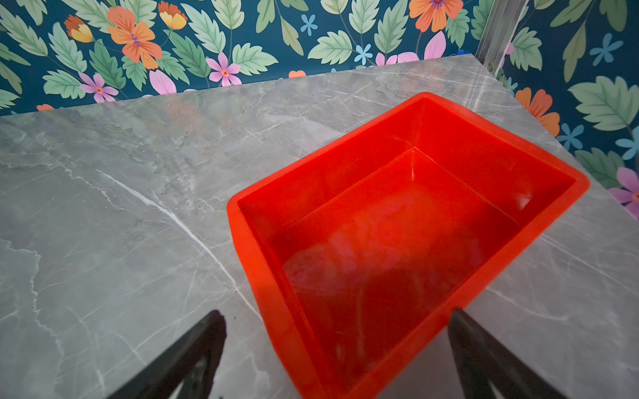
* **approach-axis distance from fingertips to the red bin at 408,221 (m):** 0.10
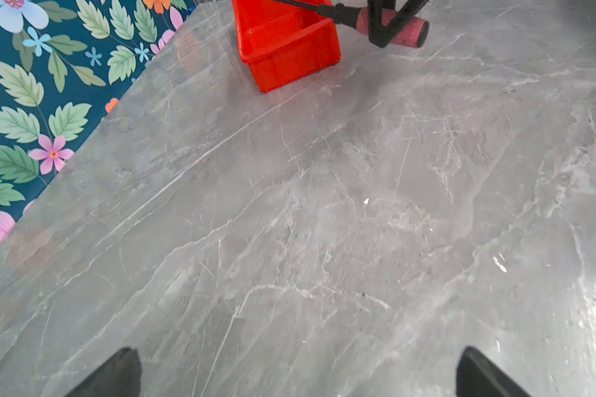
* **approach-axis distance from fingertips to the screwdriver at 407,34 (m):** 0.22
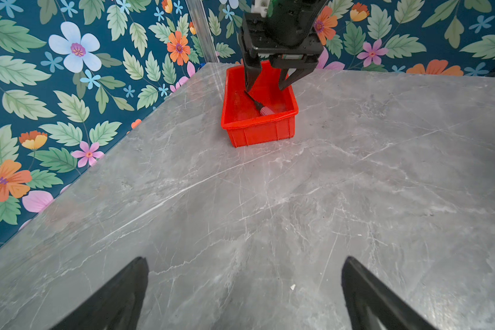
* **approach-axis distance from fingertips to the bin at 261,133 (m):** 0.27
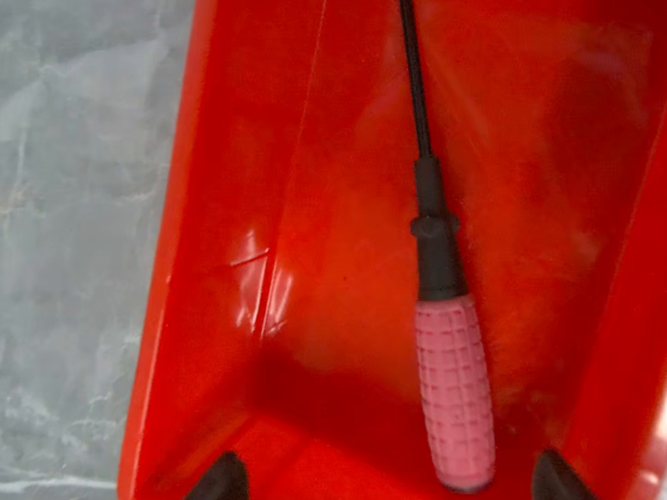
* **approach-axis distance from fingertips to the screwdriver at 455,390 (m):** 0.04
